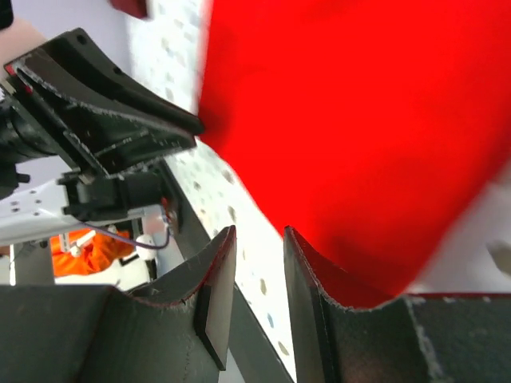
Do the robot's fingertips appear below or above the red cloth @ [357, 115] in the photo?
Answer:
In the photo, the robot's fingertips are below the red cloth @ [357, 115].
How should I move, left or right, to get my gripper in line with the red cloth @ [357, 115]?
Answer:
Right, no doubt.
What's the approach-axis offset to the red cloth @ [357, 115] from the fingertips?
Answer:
It's 4.1 cm.
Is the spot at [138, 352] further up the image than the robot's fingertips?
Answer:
No.
